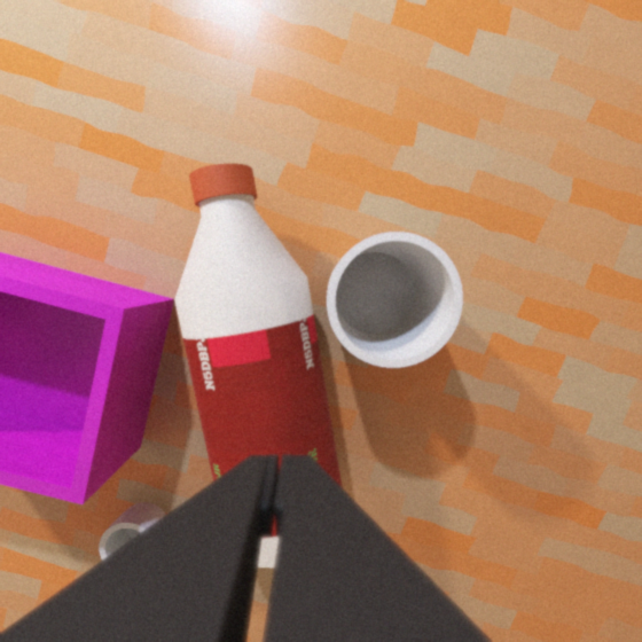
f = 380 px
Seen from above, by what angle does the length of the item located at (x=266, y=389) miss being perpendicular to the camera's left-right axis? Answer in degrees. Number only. 7
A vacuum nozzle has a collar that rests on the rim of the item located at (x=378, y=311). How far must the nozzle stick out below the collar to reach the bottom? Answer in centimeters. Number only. 6.0
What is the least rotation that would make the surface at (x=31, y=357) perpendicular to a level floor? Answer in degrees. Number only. 90
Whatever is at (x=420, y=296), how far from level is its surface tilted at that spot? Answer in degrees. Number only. 87
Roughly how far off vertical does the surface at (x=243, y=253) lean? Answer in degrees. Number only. 57
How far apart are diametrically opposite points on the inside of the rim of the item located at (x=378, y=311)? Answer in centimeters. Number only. 5.0
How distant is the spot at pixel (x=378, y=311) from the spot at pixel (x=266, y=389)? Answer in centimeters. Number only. 8.7
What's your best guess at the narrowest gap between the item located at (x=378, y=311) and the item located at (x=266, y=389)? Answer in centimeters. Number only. 0.8
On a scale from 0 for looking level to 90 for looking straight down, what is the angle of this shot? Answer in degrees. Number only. 83
